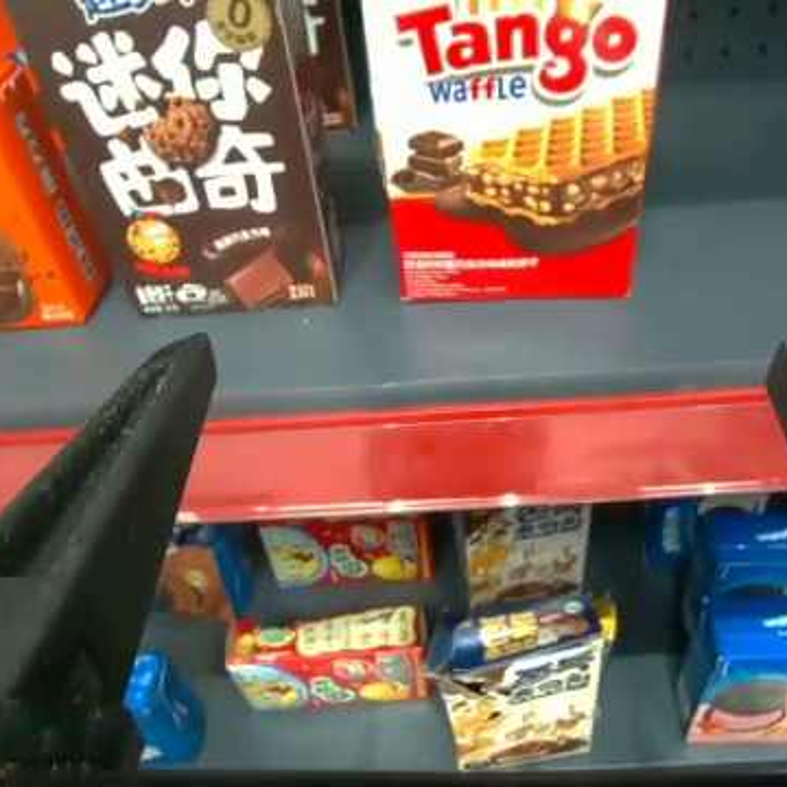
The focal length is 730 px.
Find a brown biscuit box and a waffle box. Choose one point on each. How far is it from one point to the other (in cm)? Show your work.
Brown biscuit box: at (184, 112), depth ≈ 25.4 cm
Waffle box: at (514, 84), depth ≈ 25.0 cm
Gap in the image plane ≈ 11.6 cm
Depth gap = 25.4 − 25.0 = 0.4 cm
Distance = √(gap in the image plane² + depth gap²) = √(11.6² + 0.4²) = 11.6 cm
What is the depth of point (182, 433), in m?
0.11
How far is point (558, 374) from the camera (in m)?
0.28
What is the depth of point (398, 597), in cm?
63.6
